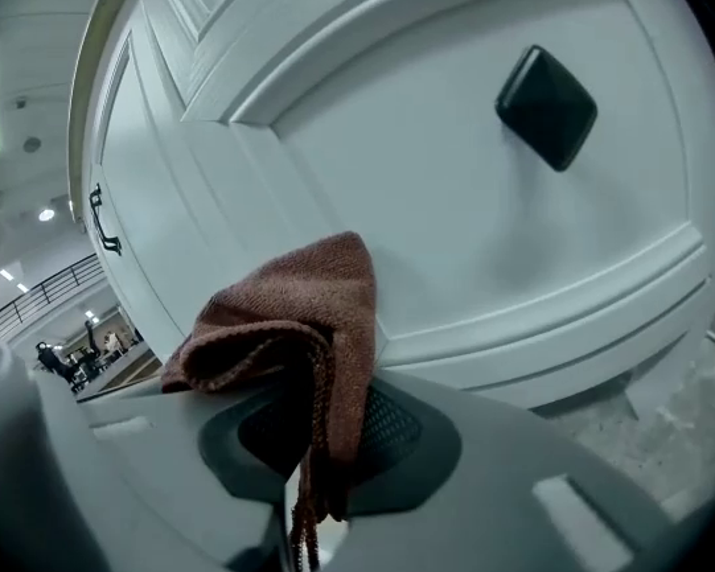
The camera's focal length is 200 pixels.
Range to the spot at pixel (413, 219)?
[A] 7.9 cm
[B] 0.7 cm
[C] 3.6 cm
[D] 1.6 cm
A

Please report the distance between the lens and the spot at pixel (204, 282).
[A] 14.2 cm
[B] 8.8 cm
A

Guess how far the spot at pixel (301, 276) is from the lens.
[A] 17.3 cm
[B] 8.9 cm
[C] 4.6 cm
B

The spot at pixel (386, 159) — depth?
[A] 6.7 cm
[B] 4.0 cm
A

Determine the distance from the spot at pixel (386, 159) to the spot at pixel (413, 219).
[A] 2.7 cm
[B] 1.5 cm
A

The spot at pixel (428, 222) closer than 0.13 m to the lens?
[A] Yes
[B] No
A

